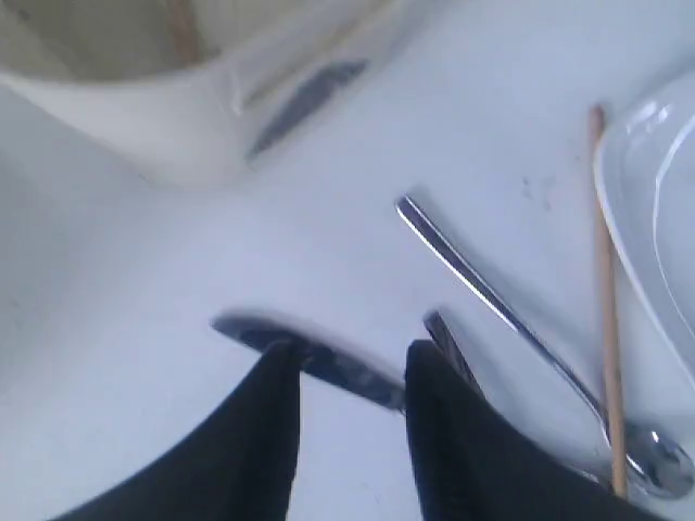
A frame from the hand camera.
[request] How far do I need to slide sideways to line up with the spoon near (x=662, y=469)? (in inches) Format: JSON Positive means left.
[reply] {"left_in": -5.5}
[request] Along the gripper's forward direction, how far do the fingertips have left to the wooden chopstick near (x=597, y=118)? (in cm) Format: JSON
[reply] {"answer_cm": 19.6}
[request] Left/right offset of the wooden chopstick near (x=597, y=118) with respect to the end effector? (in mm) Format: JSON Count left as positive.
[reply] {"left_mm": -135}
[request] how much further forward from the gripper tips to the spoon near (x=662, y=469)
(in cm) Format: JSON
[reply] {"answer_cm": 8.9}
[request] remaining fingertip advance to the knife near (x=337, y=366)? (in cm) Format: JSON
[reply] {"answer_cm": 11.7}
